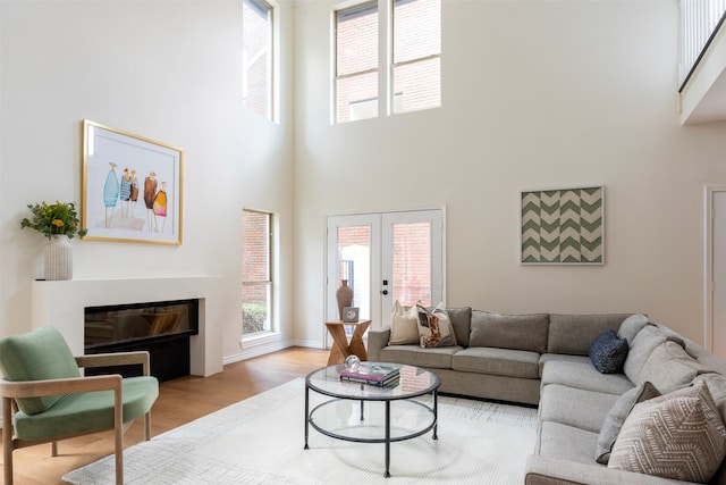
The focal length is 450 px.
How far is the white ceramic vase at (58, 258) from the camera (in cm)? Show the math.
Opposite edges: (59, 235), (58, 280)
True size ~ 36.2 cm
Size in pixels = sqrt((59 - 58)**2 + (280 - 235)**2) = 45 px
Distance from the camera = focal length * true size / size in pixels = 450 * 36.2 / 45 = 362.0 cm
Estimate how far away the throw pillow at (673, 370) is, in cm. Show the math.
Opposite edges: (679, 344), (638, 385)
True size ~ 32.3 cm
Size in pixels = sqrt((679 - 638)**2 + (385 - 344)**2) = 58 px
Distance from the camera = focal length * true size / size in pixels = 450 * 32.3 / 58 = 250.6 cm
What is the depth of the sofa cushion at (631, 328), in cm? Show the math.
Opposite edges: (642, 314), (621, 337)
True size ~ 26.5 cm
Size in pixels = sqrt((642 - 621)**2 + (337 - 314)**2) = 31 px
Distance from the camera = focal length * true size / size in pixels = 450 * 26.5 / 31 = 384.7 cm
